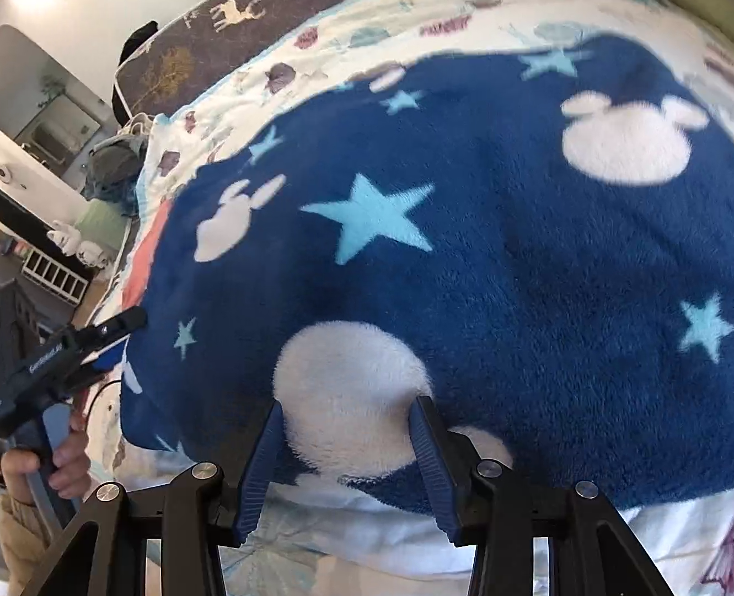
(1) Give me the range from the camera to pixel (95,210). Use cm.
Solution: ~97.8 cm
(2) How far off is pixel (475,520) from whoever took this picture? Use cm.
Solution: ~6.1 cm
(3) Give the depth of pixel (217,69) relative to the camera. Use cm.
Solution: ~94.4 cm
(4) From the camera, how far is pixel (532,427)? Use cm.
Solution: ~9.4 cm
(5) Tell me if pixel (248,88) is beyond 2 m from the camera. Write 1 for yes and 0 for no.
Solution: 0
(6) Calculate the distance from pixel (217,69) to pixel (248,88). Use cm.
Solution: ~31.7 cm
